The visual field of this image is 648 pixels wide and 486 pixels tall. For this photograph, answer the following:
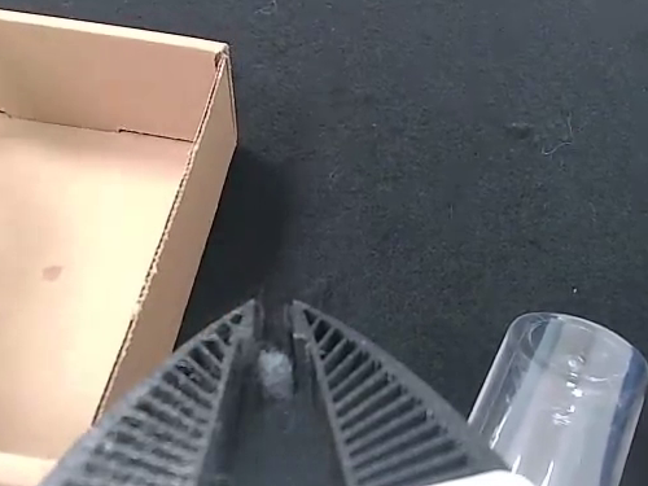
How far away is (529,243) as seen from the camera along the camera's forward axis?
233 mm

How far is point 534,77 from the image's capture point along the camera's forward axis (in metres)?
0.283

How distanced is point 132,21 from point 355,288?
0.184m

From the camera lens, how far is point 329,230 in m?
0.233

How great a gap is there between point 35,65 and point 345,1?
158 mm

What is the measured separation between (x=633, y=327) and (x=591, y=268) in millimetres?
26

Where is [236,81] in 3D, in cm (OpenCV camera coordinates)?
(-4.1, -7.6, 27.5)

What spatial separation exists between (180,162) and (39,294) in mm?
76

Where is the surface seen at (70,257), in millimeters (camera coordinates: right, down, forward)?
(-96, 5, 221)

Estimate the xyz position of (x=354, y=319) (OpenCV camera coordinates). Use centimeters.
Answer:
(1.1, 2.8, 21.3)

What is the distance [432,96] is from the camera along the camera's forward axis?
0.274m

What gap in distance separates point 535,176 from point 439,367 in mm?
99

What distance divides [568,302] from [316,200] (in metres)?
0.104

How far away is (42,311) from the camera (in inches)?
8.24

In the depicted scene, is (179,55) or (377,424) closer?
(377,424)

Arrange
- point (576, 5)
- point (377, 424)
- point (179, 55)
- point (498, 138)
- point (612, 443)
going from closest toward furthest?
point (377, 424)
point (612, 443)
point (179, 55)
point (498, 138)
point (576, 5)

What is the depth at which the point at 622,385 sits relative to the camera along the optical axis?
168 mm

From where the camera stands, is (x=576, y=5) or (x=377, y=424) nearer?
(x=377, y=424)

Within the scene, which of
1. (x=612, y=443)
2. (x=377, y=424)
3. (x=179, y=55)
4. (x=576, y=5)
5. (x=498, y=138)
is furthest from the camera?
(x=576, y=5)

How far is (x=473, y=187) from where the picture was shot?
0.247 metres

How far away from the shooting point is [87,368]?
0.199 meters

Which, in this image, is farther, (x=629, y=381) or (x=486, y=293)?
(x=486, y=293)

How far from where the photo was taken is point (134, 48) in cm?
21.5
